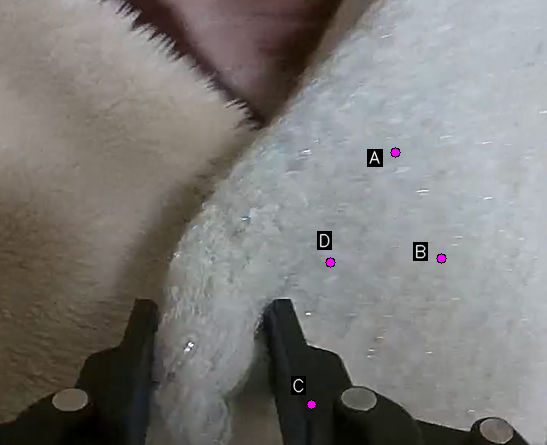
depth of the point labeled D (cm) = 14
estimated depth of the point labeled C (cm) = 9
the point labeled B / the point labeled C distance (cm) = 9
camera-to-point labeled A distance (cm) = 15
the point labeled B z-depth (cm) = 16
